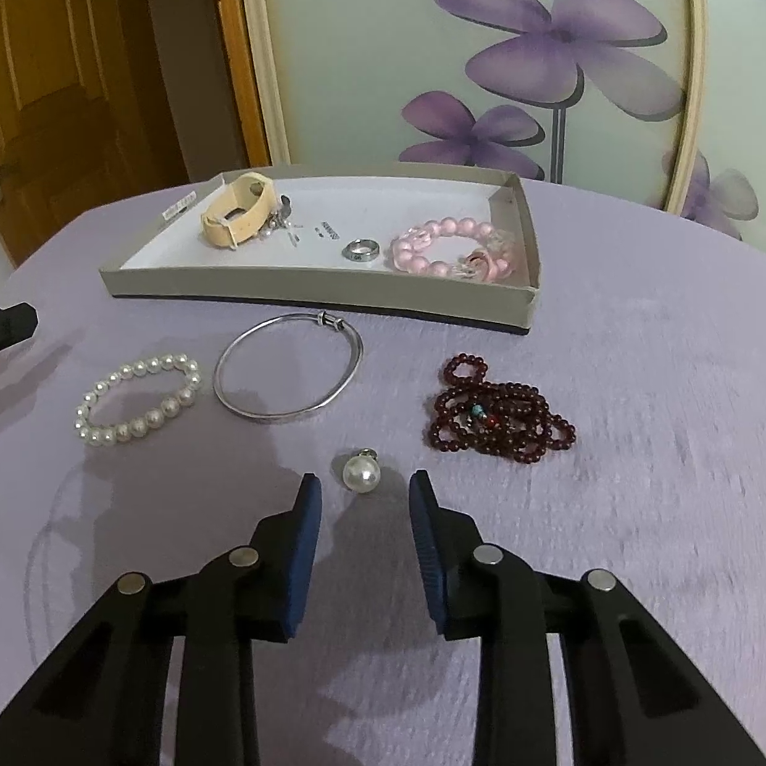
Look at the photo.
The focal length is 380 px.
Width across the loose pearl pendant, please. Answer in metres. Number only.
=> 0.014
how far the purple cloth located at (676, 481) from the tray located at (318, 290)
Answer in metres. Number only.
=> 0.196
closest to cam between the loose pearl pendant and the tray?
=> loose pearl pendant
